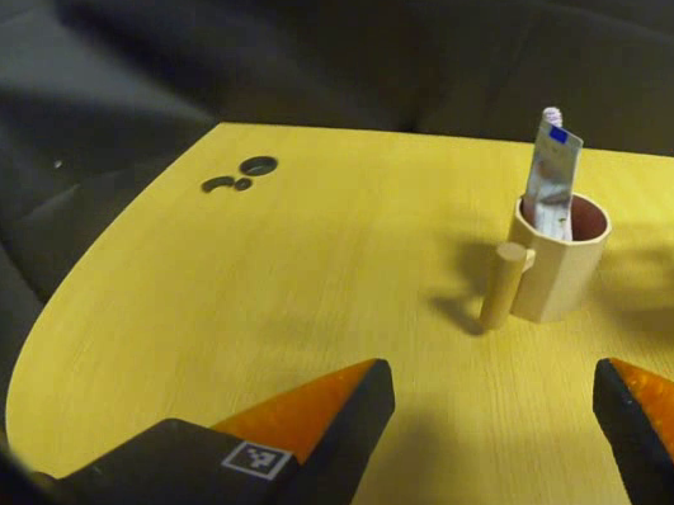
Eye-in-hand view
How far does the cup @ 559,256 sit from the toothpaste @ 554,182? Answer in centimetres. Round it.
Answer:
approximately 6 cm
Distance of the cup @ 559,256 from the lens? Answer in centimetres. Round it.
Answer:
approximately 24 cm
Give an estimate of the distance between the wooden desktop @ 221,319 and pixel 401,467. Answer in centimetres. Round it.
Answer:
approximately 19 cm
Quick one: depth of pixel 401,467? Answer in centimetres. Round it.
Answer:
approximately 23 cm
